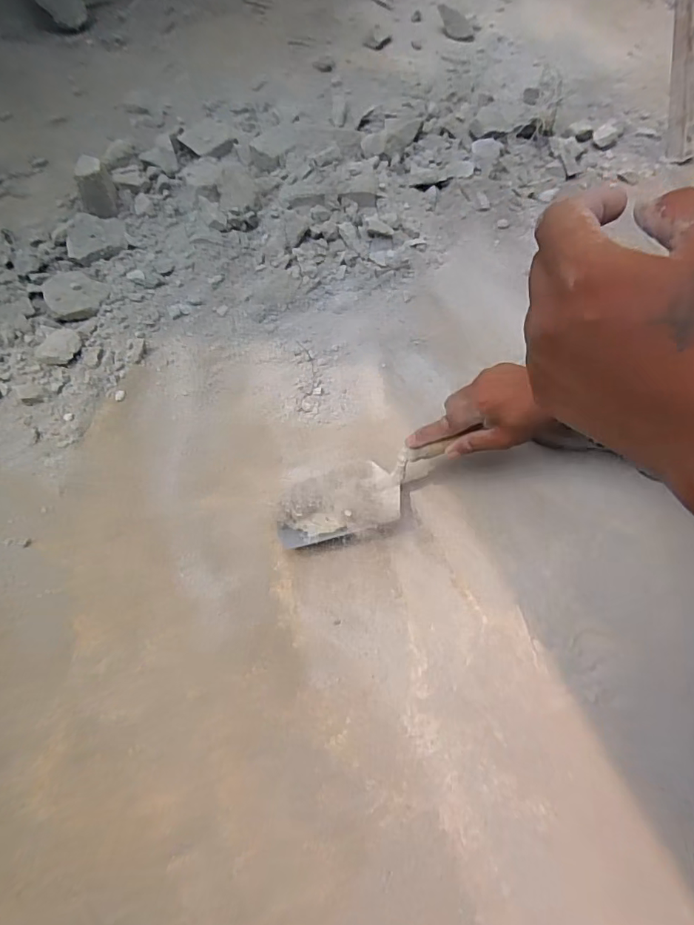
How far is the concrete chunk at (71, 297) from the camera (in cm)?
68.2
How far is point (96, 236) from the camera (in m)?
0.73
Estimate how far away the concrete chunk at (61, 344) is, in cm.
63.5
